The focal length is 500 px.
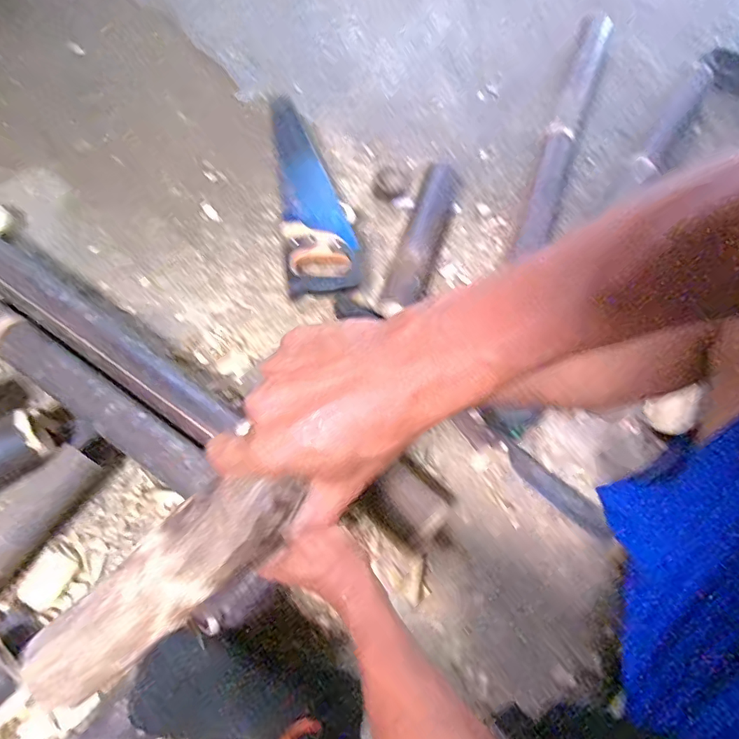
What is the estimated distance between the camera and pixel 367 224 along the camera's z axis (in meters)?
0.834

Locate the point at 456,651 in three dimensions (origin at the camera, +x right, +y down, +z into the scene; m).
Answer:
(0.102, 0.331, 0.584)

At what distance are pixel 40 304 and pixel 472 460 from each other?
59.7 centimetres

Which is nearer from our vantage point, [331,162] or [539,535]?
[539,535]

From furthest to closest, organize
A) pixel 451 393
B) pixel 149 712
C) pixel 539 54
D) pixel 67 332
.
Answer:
pixel 539 54 → pixel 67 332 → pixel 149 712 → pixel 451 393

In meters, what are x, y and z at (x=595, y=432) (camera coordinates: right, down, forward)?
(0.329, 0.092, 0.724)

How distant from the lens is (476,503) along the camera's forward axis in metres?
0.661

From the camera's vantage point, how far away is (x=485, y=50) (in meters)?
1.020

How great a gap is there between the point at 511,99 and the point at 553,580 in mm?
888

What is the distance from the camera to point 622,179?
87.5 centimetres

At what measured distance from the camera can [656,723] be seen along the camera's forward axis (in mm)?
398

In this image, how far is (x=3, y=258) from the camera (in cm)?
65.1

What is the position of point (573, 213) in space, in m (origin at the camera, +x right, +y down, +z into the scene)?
(0.368, -0.281, 0.897)

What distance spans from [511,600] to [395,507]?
18.5 cm

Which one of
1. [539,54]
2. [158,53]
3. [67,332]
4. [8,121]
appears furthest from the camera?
[539,54]

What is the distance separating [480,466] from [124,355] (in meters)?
0.485

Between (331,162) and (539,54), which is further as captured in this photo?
(539,54)

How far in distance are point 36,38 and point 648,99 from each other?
1.191 meters

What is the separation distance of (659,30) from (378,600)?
135.1cm

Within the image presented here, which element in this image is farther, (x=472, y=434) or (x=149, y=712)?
(x=472, y=434)

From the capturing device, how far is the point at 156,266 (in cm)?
74.5

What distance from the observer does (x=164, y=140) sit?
2.782ft

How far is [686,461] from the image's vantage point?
1.567ft
